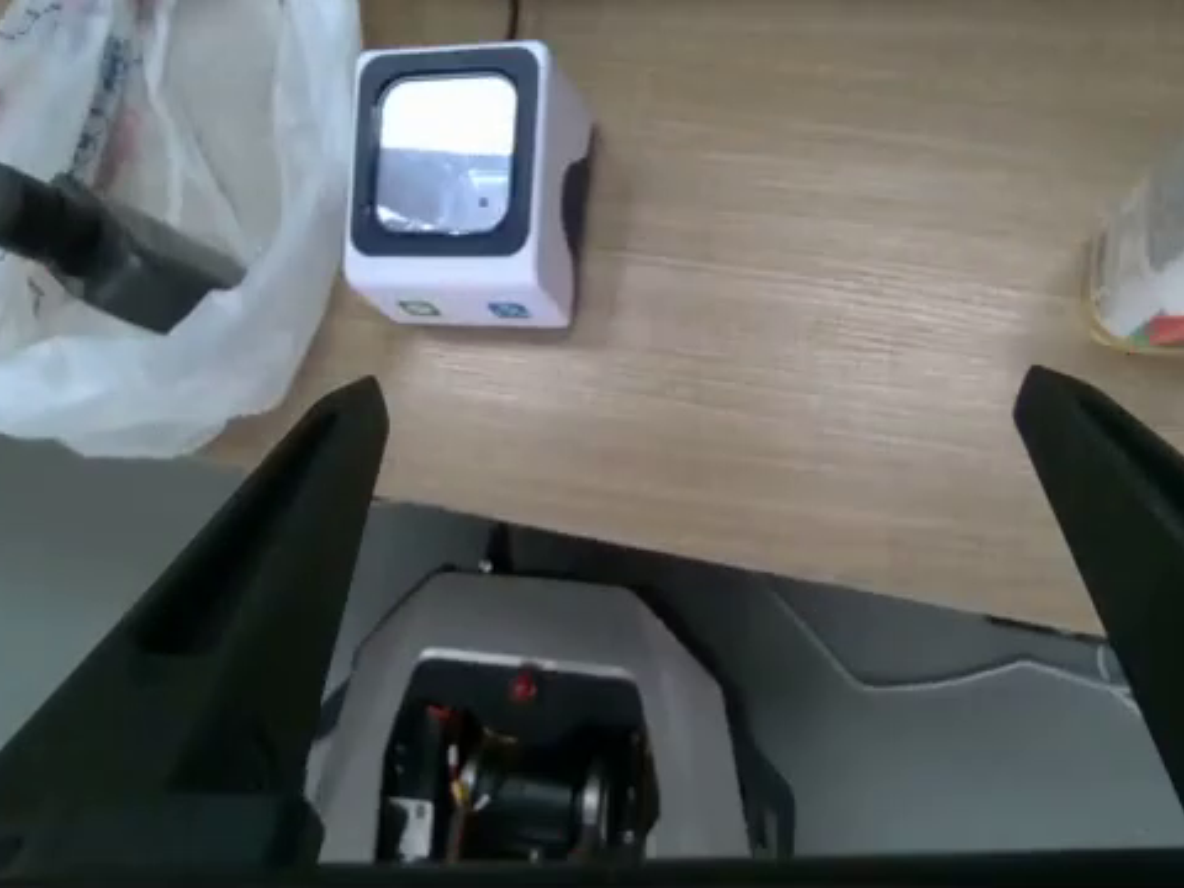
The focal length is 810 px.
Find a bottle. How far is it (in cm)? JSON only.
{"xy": [119, 257], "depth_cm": 33.2}
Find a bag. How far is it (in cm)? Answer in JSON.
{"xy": [173, 97], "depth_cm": 45.1}
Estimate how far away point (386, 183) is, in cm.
35.0
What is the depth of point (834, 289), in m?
0.362
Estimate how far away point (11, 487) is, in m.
1.358
